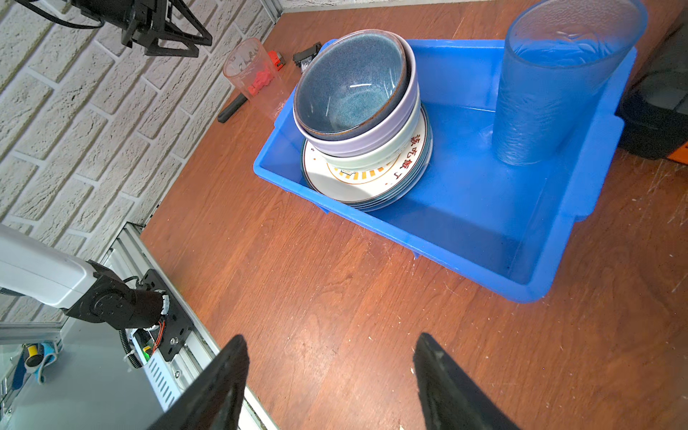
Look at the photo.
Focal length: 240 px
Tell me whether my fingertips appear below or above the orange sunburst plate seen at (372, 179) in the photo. Below.
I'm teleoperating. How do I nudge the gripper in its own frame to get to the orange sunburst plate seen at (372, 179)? Right 0.066 meters, then down 0.034 meters, then forward 0.271 meters.
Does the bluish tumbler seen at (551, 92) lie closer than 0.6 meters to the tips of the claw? Yes.
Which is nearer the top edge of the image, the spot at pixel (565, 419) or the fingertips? The fingertips.
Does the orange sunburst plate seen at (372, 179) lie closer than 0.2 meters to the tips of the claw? No.
